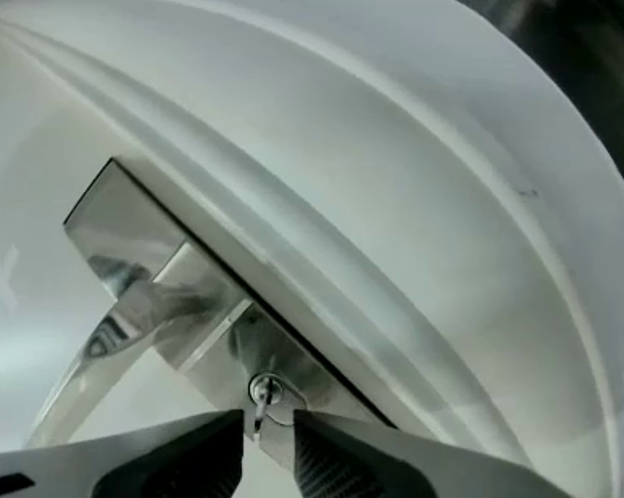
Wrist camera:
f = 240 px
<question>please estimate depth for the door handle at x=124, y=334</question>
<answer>2.7 in</answer>
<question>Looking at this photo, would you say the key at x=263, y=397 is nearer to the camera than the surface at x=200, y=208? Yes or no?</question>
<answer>Yes</answer>
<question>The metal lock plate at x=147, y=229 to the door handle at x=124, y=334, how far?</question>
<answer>3.3 in</answer>
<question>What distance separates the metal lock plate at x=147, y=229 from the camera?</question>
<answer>5.1 in</answer>
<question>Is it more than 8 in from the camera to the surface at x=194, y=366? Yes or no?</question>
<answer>No</answer>
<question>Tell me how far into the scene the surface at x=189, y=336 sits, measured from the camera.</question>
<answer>4.6 in</answer>
